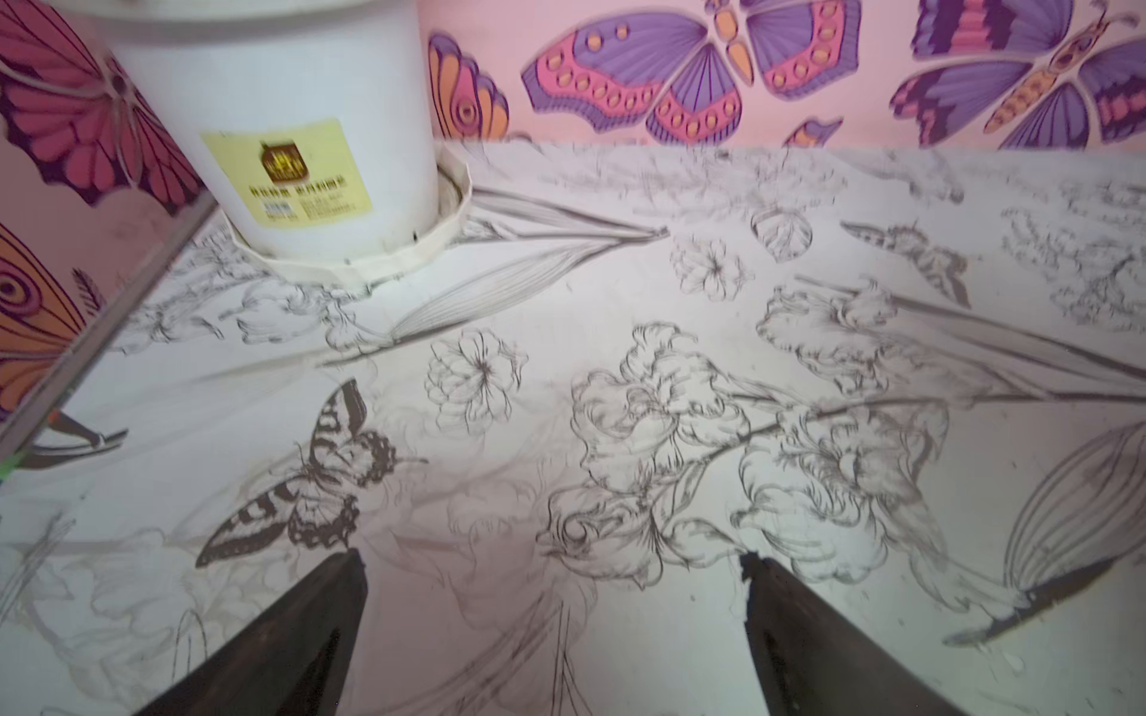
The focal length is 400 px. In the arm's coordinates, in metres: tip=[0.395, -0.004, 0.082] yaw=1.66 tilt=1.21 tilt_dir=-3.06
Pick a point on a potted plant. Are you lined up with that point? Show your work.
Potted plant: pixel (279, 124)
Going straight down, the gripper lands at: (548, 637)
Offset right in the image ≈ -0.125 m
Offset up in the image ≈ 0.165 m
Image right, in the arm's axes = (cos(yaw), sin(yaw)) = (cos(1.66), sin(1.66)) = (-0.089, 0.996)
Image up, in the arm's axes = (-sin(yaw), cos(yaw)) = (-0.996, -0.089)
Move = offset right · image right + offset up · image up = -0.125 · (-0.089, 0.996) + 0.165 · (-0.996, -0.089) = (-0.153, -0.139) m
New position = tip + move = (0.395, -0.004) + (-0.153, -0.139) = (0.242, -0.143) m
Length of the move = √((-0.153)² + (-0.139)²) = 0.207 m
Lined up (within 0.02 m)? 0.207 ≥ 0.02, so no
